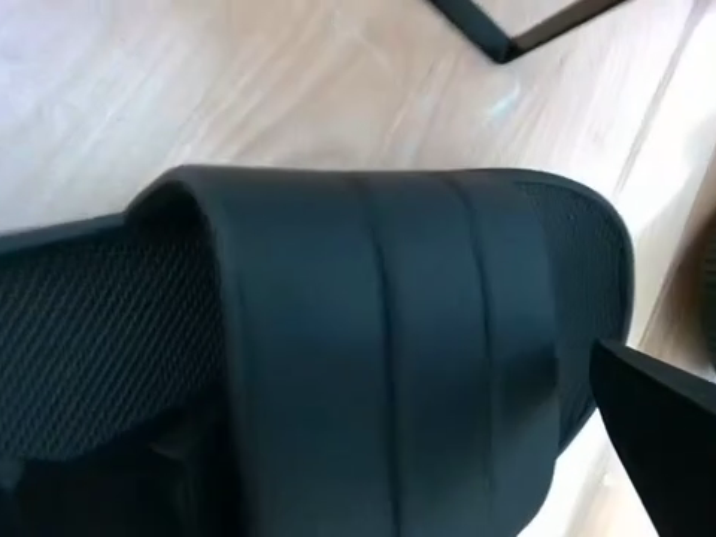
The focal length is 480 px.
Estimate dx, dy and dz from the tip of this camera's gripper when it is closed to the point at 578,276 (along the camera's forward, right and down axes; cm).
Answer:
(4.1, 5.0, -1.8)

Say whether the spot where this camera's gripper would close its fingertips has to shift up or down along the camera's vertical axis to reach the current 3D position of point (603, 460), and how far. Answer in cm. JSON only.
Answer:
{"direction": "down", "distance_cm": 6.1}

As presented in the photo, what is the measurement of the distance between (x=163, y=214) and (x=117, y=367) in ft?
0.116

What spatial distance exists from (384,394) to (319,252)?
2.8 centimetres

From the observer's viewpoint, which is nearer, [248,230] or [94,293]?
[248,230]

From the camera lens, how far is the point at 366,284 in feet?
0.279

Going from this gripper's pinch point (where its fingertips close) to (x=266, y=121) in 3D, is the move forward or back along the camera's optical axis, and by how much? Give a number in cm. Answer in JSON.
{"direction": "forward", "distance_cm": 2.6}

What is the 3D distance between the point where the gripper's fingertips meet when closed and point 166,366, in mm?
64

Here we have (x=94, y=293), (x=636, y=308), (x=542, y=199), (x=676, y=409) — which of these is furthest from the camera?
(x=636, y=308)

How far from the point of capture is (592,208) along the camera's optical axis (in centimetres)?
15.1

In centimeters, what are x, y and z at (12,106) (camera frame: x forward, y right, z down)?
(11.3, -7.5, -3.5)

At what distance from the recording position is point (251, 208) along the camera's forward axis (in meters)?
0.082

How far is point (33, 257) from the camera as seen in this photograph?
0.104 meters

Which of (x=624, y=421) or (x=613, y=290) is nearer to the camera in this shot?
(x=624, y=421)

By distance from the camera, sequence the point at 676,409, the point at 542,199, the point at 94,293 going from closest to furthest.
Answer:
1. the point at 676,409
2. the point at 94,293
3. the point at 542,199

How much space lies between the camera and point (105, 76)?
4.69 inches

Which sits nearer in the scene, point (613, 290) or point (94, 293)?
point (94, 293)

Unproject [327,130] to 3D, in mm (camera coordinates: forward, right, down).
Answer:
(141, -8, -40)

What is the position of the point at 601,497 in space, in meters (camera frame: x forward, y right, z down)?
(0.194, 0.103, 0.097)

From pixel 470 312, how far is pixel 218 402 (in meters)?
0.049

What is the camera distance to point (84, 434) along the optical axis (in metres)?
0.109

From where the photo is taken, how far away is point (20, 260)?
10.3 centimetres

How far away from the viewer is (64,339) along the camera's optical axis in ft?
0.350

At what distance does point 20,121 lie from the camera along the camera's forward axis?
4.46 inches

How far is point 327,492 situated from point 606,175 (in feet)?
0.549

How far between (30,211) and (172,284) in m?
0.035

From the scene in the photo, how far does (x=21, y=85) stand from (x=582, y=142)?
6.91 inches
